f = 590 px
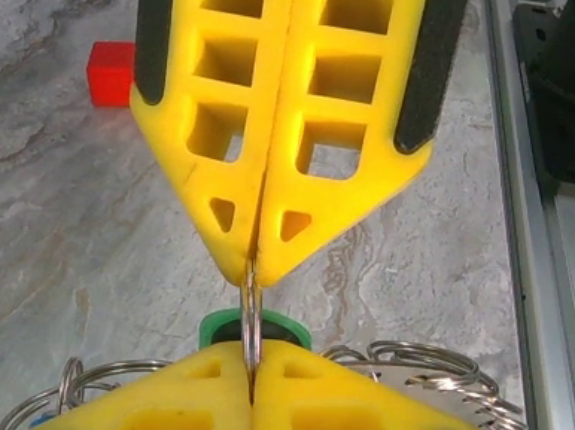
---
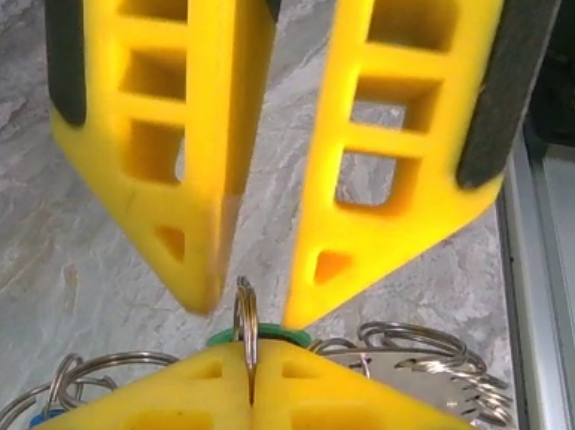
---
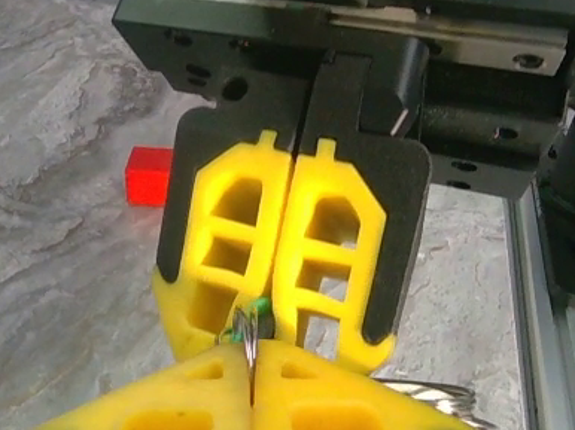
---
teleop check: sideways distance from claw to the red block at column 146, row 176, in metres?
left: 0.065
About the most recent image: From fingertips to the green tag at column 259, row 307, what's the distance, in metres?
0.024
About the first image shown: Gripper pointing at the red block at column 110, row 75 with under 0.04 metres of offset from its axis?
No
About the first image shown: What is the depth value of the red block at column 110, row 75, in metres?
0.348
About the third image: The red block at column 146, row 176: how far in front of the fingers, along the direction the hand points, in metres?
0.271
